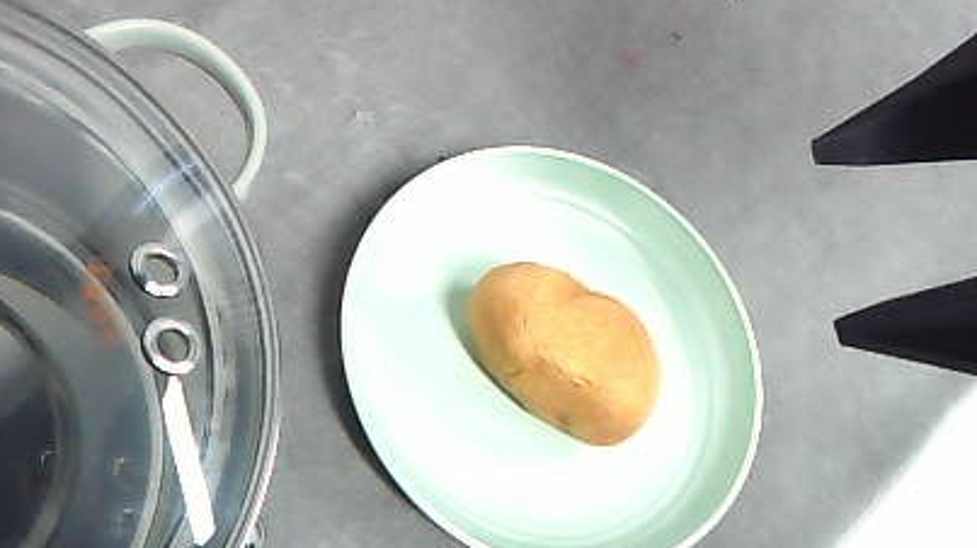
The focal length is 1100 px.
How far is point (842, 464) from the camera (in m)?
0.550
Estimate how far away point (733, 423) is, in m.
0.529
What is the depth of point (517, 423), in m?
0.496
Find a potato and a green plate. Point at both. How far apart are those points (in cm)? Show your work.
Potato: pixel (563, 347), depth: about 47.4 cm
Green plate: pixel (541, 503), depth: about 48.6 cm
Offset in the image plane: about 6.9 cm
Depth offset = 48.6 - 47.4 = 1.2 cm
Total distance = sqrt(offset in the image plane^2 + depth offset^2) = sqrt(6.9^2 + 1.2^2) = 7.0 cm
